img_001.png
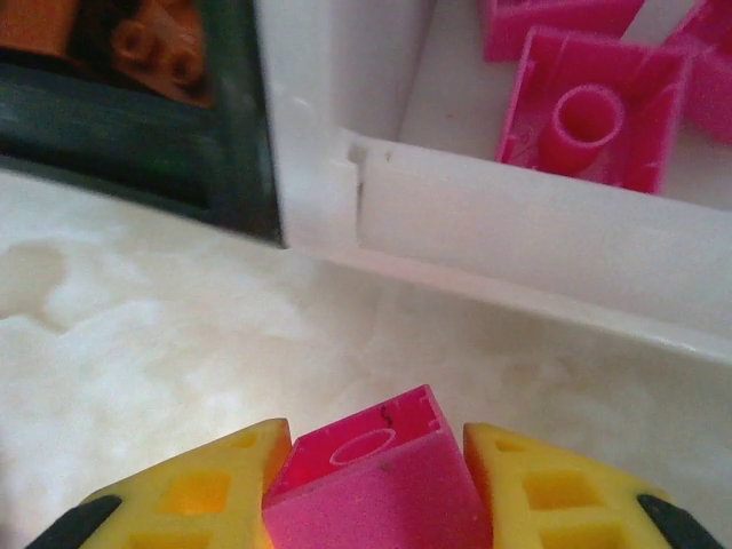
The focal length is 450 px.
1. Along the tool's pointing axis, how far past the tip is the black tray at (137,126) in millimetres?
About 24 mm
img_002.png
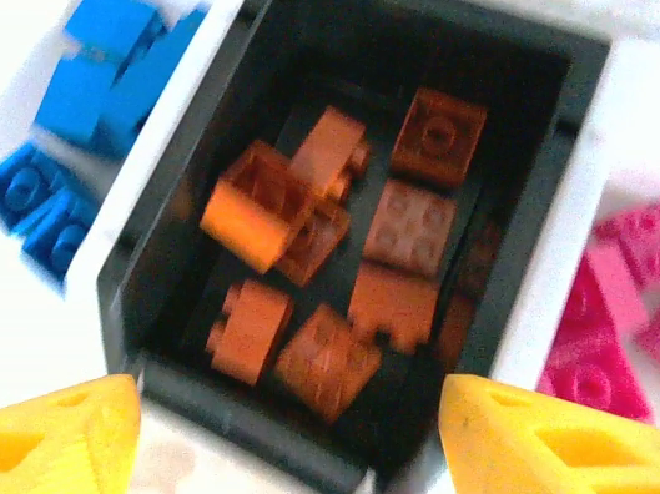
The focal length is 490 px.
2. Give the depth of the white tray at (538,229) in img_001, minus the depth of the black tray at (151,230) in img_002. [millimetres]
-85 mm
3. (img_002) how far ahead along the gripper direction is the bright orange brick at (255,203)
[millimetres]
About 104 mm
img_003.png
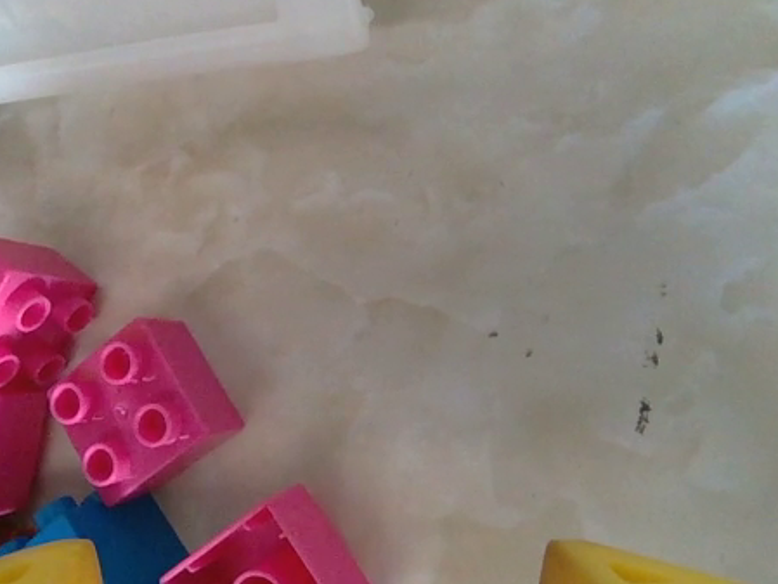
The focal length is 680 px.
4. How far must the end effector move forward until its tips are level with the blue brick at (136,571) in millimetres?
About 40 mm
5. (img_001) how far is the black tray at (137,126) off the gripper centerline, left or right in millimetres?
Left: 46 mm
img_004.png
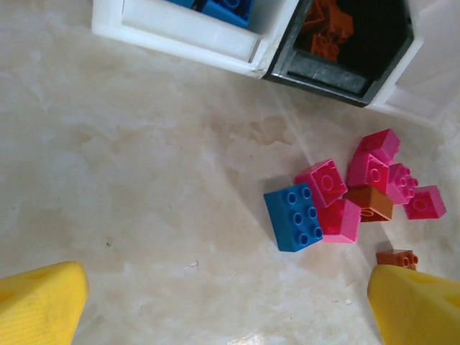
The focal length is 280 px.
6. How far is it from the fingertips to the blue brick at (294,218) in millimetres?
About 127 mm
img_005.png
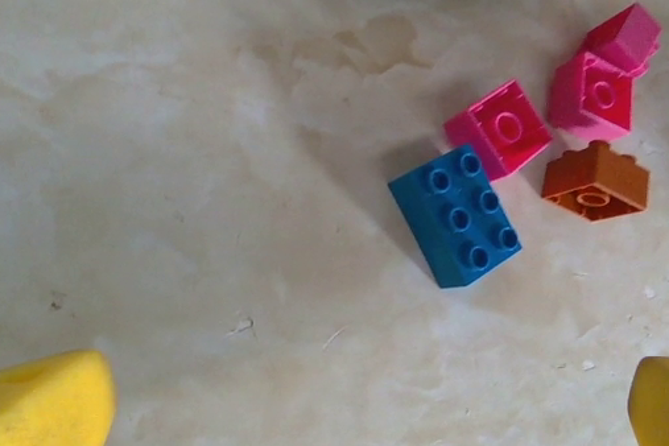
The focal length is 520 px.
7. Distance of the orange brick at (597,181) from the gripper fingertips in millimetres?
About 157 mm
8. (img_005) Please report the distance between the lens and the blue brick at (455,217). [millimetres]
About 195 mm
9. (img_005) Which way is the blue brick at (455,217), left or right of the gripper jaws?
Right
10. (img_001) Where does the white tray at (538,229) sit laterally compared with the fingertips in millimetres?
Right: 28 mm
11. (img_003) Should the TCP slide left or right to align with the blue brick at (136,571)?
Left
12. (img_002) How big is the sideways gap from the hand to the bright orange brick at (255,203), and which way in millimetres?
Left: 13 mm
